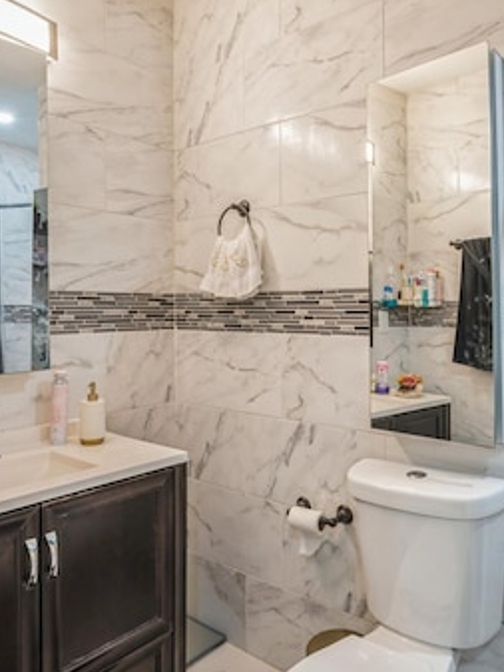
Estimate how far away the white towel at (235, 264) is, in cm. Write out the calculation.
Endpoints: (242, 219), (242, 299)
Real size ≈ 27.7 cm
Size in pixels = 299 − 219 = 80 px
Focal length ≈ 580 px
Depth = focal length × real size ÷ size in pixels = 580 × 27.7 ÷ 80 = 200.8 cm
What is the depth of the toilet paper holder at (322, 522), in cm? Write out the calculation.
Endpoints: (286, 511), (352, 523)
Real size ≈ 20.9 cm
Size in pixels = √((352 − 286)² + (523 − 511)²) = 67 px
Depth = focal length × real size ÷ size in pixels = 580 × 20.9 ÷ 67 = 180.9 cm
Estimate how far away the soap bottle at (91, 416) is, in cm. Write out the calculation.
Endpoints: (92, 380), (92, 445)
Real size ≈ 21.1 cm
Size in pixels = 445 − 380 = 65 px
Depth = focal length × real size ÷ size in pixels = 580 × 21.1 ÷ 65 = 188.3 cm
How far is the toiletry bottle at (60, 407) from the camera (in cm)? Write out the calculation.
Endpoints: (60, 370), (58, 445)
Real size ≈ 24.3 cm
Size in pixels = √((60 − 58)² + (445 − 370)²) = 75 px
Depth = focal length × real size ÷ size in pixels = 580 × 24.3 ÷ 75 = 187.9 cm
